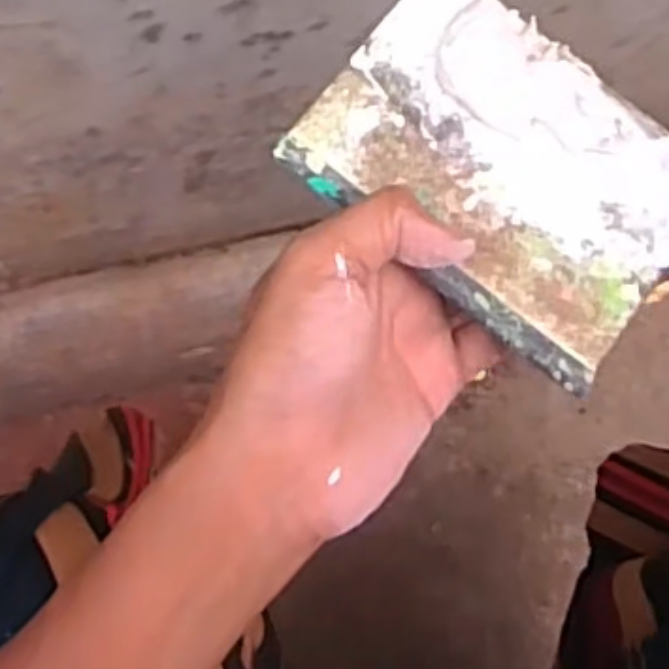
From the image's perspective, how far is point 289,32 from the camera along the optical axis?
1.528 ft

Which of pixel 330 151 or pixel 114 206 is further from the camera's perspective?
pixel 114 206

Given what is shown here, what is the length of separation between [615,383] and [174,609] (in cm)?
56.7

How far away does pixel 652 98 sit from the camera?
664mm

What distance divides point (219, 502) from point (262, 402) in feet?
0.102

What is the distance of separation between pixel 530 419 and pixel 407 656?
0.613 ft

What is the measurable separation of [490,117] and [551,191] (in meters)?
0.030

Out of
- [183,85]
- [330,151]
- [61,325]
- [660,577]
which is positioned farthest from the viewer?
[61,325]

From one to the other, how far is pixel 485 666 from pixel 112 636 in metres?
0.481

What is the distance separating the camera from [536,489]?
774 mm

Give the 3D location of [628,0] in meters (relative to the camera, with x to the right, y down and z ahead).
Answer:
(0.142, -0.162, 0.526)

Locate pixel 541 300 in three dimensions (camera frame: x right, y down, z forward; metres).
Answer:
(0.063, -0.010, 0.329)

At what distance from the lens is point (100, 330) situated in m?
0.697

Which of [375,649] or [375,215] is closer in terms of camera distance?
[375,215]

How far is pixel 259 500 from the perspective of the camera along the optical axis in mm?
292

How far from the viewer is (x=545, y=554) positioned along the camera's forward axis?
0.765m

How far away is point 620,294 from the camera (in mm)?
332

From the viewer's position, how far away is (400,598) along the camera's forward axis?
0.741 m

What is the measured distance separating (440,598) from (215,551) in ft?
1.563

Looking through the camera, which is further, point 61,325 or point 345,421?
point 61,325

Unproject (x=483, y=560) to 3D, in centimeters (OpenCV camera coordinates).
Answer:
(10.3, 15.7, 75.7)

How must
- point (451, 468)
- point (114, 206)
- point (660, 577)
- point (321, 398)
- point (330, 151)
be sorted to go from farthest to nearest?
point (451, 468) → point (114, 206) → point (660, 577) → point (330, 151) → point (321, 398)

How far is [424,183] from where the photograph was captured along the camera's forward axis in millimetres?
332
